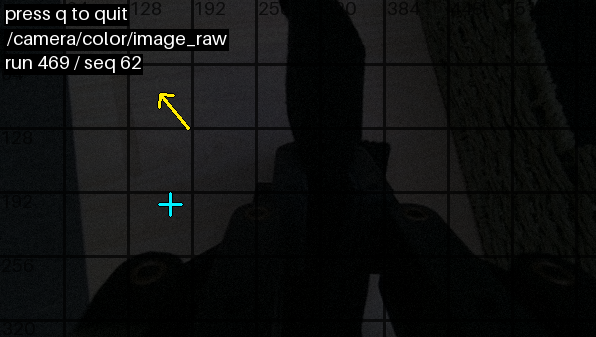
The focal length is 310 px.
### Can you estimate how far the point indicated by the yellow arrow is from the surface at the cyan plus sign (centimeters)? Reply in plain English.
The distance separating the surface at the cyan plus sign and the point indicated by the yellow arrow is roughly 7.1 cm.

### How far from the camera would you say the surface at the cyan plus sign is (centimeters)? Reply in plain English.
From the viewpoint of this photo, the surface at the cyan plus sign is 18.4 cm away.

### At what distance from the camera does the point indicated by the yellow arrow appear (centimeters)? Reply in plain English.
Measured from the camera, the point indicated by the yellow arrow is 19.4 cm away.

